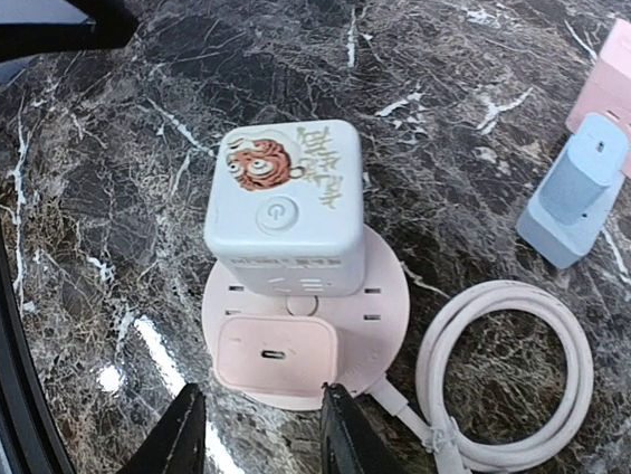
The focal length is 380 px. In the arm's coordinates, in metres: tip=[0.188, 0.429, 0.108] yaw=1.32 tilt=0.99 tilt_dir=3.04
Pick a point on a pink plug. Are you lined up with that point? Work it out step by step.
Pink plug: at (279, 353)
Going straight down, the gripper lands at: (281, 402)
Offset right in the picture ~ -0.001 m
Offset up in the picture ~ 0.016 m
Picture right, in the arm's axes = (cos(yaw), sin(yaw)) = (cos(1.32), sin(1.32)) = (0.248, 0.969)
Picture up, in the arm's axes = (-sin(yaw), cos(yaw)) = (-0.969, 0.248)
Move = offset right * picture right + offset up * picture up = -0.001 * (0.248, 0.969) + 0.016 * (-0.969, 0.248) = (-0.016, 0.003) m
New position = tip + move = (0.188, 0.429) + (-0.016, 0.003) = (0.172, 0.432) m
Length of the move = sqrt((-0.016)**2 + 0.003**2) = 0.016 m
Lined up (within 0.02 m)? 0.016 < 0.02, so yes
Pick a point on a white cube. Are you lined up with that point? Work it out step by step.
White cube: at (285, 200)
Going straight down, the gripper lands at: (281, 402)
Offset right in the picture ~ 0.005 m
Offset up in the picture ~ 0.065 m
Picture right, in the arm's axes = (cos(yaw), sin(yaw)) = (cos(1.32), sin(1.32)) = (0.248, 0.969)
Picture up, in the arm's axes = (-sin(yaw), cos(yaw)) = (-0.969, 0.248)
Move = offset right * picture right + offset up * picture up = 0.005 * (0.248, 0.969) + 0.065 * (-0.969, 0.248) = (-0.062, 0.021) m
New position = tip + move = (0.188, 0.429) + (-0.062, 0.021) = (0.126, 0.450) m
Length of the move = sqrt((-0.062)**2 + 0.021**2) = 0.065 m
Lined up (within 0.02 m)? 0.065 >= 0.02, so no
